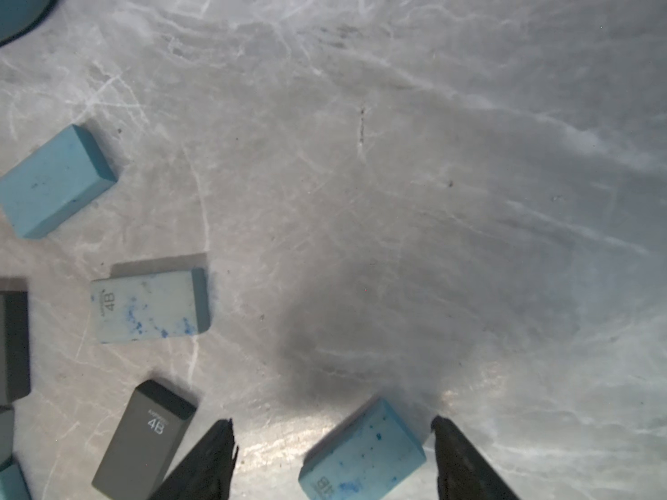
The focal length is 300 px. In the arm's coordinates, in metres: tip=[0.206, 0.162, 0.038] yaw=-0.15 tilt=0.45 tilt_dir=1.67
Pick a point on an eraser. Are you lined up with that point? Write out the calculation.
Eraser: pixel (362, 464)
Going straight down, the gripper lands at: (344, 394)
Error right in the picture ≈ 0.009 m
Error up in the picture ≈ -0.018 m
Picture right, in the arm's axes = (cos(yaw), sin(yaw)) = (cos(-0.15), sin(-0.15)) = (0.989, -0.149)
Picture up, in the arm's axes = (-sin(yaw), cos(yaw)) = (0.149, 0.989)
Move = error right * picture right + error up * picture up = 0.009 * (0.989, -0.149) + (-0.018) * (0.149, 0.989) = (0.006, -0.019) m
New position = tip + move = (0.206, 0.162) + (0.006, -0.019) = (0.212, 0.143) m
Distance to move = sqrt(0.006^2 + (-0.019)^2) = 0.01992 m
Lined up (within 0.02 m)? 0.01992 < 0.02, so yes
